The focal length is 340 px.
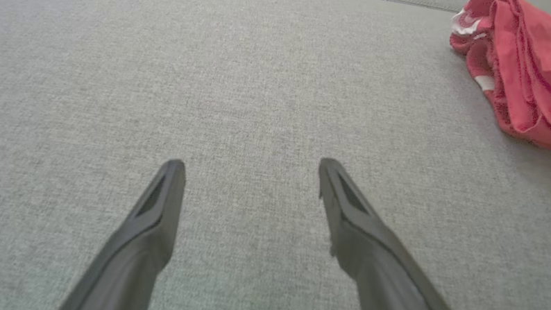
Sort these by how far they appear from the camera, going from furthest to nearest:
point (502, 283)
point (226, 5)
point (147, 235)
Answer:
point (226, 5), point (502, 283), point (147, 235)

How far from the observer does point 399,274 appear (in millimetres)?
70

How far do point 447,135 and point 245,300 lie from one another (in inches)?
6.21

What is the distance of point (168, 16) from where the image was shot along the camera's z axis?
0.898 ft

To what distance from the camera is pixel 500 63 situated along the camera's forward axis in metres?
0.223

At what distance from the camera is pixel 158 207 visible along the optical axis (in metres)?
0.082

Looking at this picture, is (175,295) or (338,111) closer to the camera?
(175,295)

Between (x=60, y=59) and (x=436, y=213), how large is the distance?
9.56 inches

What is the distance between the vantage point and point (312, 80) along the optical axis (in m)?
0.235

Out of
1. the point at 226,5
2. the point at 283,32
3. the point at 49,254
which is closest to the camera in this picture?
the point at 49,254

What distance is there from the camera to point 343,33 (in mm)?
296

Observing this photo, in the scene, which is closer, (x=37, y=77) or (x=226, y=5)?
(x=37, y=77)

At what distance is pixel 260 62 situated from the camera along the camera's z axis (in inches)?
9.48

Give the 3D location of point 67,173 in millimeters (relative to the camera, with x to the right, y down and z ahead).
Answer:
(-100, 9, 156)

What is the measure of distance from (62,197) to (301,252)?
0.365ft

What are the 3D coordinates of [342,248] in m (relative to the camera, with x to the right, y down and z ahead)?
(0.016, 0.023, 0.087)

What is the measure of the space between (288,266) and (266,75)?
132 millimetres

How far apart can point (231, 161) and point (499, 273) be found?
0.136 m

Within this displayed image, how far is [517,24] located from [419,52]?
0.072 m

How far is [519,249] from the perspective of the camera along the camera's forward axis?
0.563ft

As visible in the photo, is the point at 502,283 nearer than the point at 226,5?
Yes

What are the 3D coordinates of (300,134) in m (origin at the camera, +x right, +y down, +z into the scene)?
(0.014, -0.012, 0.196)

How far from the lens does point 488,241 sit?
0.171 metres
